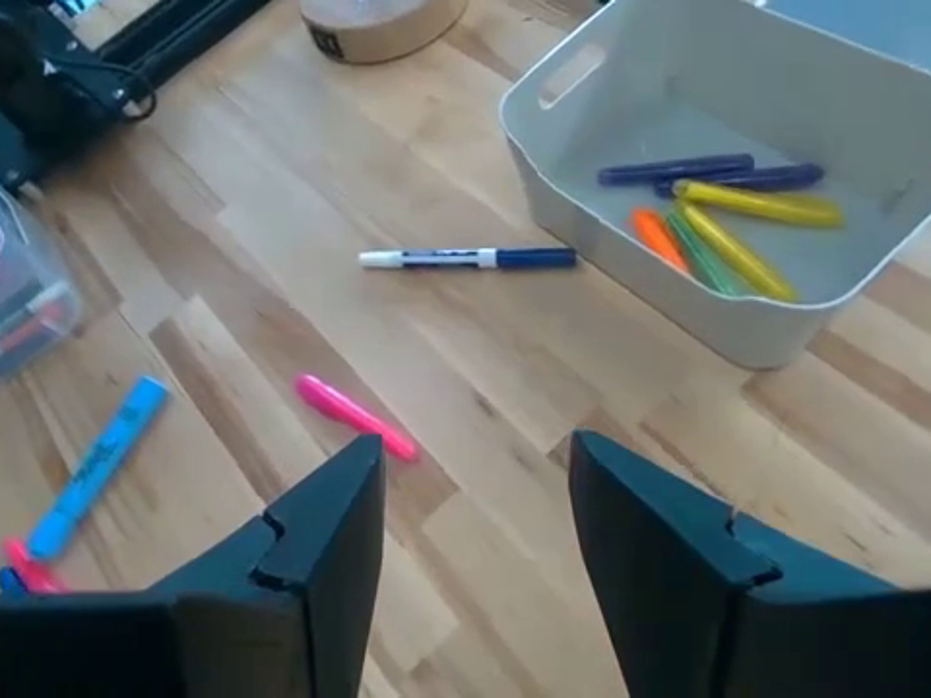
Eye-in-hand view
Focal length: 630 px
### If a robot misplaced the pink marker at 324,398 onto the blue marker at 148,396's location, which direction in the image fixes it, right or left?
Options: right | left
right

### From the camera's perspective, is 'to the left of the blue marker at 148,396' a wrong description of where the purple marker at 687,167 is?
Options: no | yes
yes

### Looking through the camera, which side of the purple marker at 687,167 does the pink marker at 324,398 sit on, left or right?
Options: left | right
left

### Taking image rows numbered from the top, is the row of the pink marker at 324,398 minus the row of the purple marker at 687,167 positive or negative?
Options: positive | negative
positive

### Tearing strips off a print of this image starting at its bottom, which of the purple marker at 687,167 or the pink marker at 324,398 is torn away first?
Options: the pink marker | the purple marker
the pink marker

